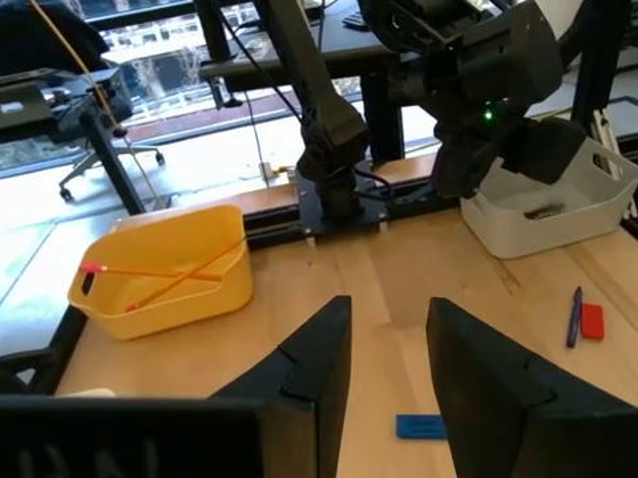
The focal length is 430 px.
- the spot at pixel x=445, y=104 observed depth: 40cm
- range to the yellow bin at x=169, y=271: 63cm
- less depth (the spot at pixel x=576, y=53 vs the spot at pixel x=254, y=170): the spot at pixel x=576, y=53
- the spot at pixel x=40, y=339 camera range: 185cm
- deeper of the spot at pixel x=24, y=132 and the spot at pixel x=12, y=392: the spot at pixel x=24, y=132
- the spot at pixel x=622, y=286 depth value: 46cm
